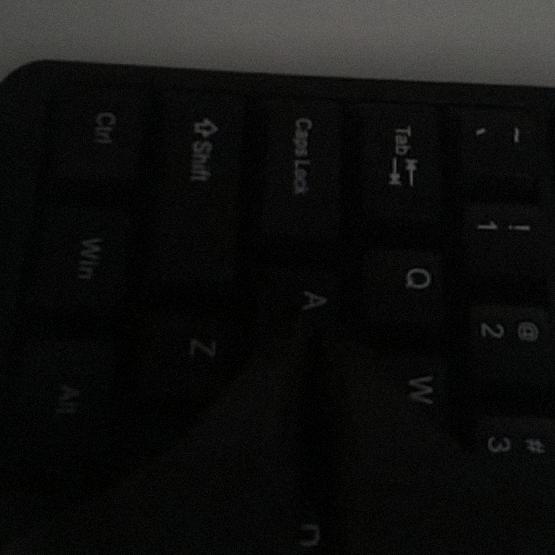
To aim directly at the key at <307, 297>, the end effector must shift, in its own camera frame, up.
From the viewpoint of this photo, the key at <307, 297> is 13 cm away.
